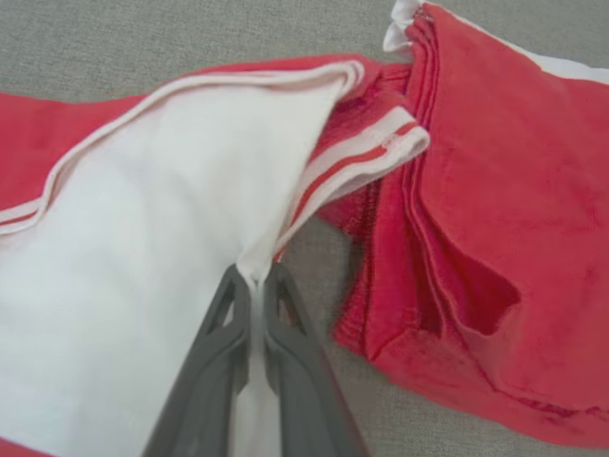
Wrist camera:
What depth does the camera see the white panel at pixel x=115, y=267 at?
Approx. 4.8 in
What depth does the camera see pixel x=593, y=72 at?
Approx. 8.2 in
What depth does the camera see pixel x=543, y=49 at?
Approx. 10.4 in
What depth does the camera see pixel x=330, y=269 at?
Approx. 6.8 in
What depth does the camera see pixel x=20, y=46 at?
Approx. 7.0 in
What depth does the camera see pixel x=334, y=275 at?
Approx. 6.8 in
